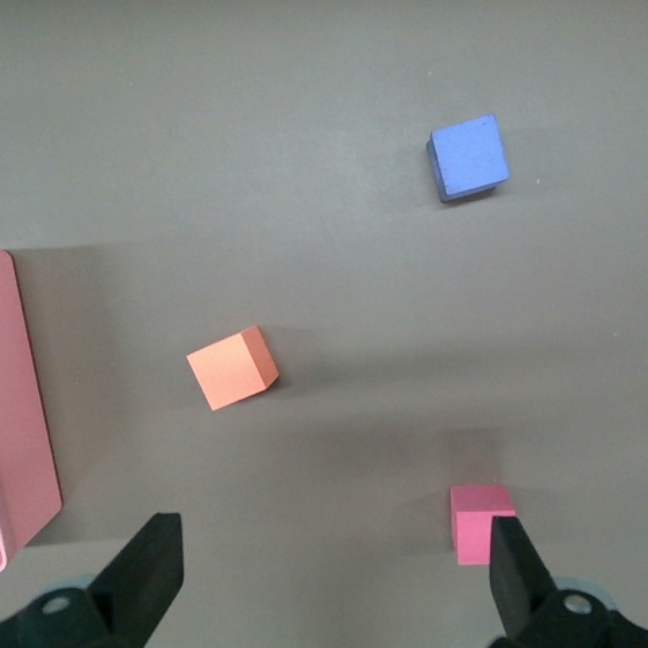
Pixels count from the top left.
In the end effector's own frame, reaching the blue block at 467,155 takes a move of 0.096 m to the right, 0.191 m up and 0.322 m forward.
